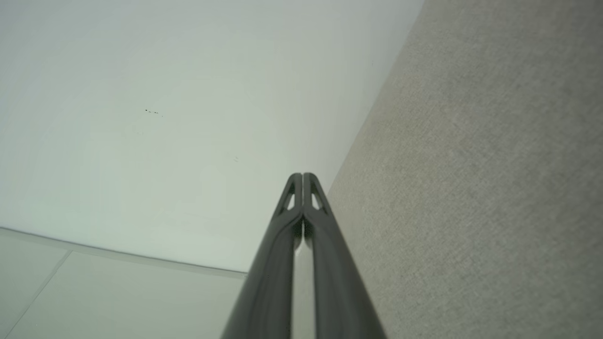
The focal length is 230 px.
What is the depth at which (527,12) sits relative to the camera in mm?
141

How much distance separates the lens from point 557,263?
101mm

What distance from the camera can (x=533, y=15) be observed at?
13.7cm

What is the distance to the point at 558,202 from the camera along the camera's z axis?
4.22 inches
